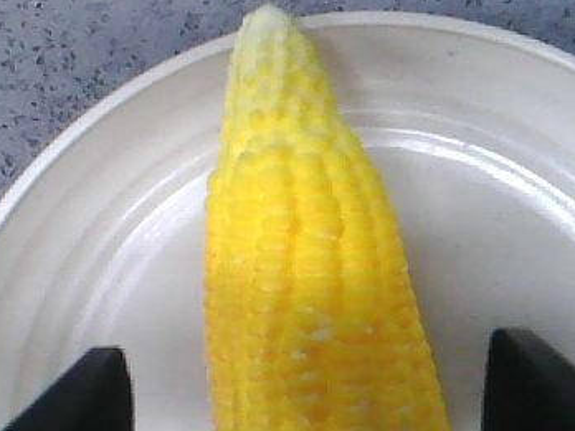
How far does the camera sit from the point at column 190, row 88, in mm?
188 mm

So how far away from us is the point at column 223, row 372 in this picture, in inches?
6.4 in

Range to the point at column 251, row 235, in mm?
160 mm

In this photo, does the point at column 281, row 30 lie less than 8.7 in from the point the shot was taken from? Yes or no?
yes

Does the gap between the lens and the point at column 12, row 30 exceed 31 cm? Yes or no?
no

